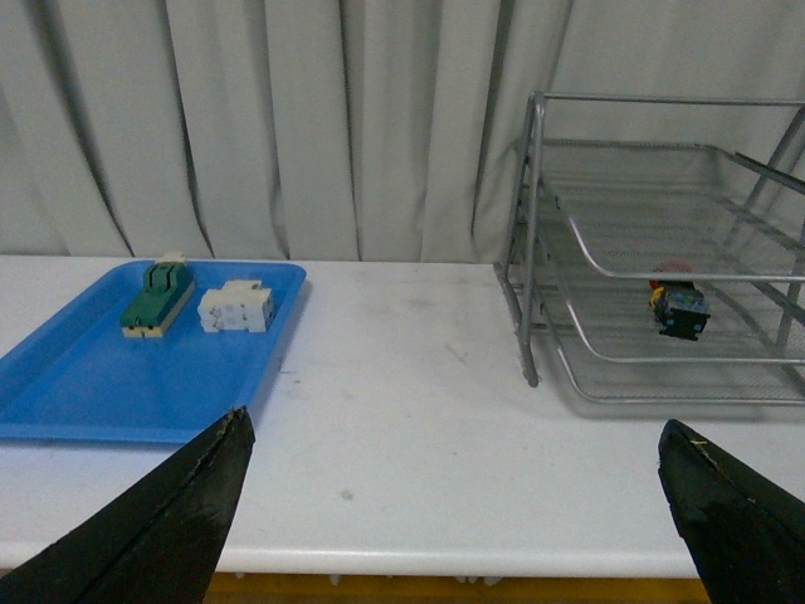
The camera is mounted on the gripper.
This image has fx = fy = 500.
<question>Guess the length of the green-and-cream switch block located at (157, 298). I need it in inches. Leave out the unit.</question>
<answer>4.4</answer>
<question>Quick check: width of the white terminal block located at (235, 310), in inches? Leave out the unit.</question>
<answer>3.2</answer>
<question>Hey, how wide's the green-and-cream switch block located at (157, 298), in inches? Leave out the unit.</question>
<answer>2.1</answer>
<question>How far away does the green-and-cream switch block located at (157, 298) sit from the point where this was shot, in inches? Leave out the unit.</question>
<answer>23.3</answer>
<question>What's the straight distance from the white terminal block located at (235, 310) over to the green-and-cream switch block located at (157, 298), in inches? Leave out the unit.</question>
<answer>4.1</answer>
